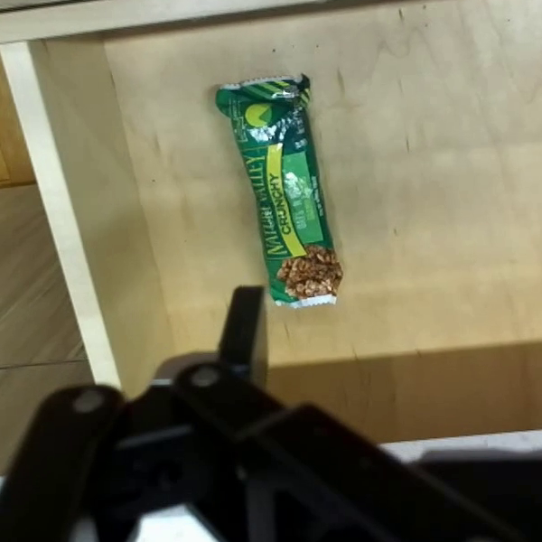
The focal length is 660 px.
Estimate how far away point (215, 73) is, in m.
0.36
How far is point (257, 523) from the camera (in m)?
0.10
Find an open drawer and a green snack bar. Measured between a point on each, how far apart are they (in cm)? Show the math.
Open drawer: pixel (503, 186), depth: about 37.7 cm
Green snack bar: pixel (285, 197), depth: about 35.3 cm
Gap in the image plane: about 12.3 cm
Depth gap = 37.7 - 35.3 = 2.4 cm
Distance = sqrt(gap in the image plane^2 + depth gap^2) = sqrt(12.3^2 + 2.4^2) = 12.5 cm
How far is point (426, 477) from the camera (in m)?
0.08
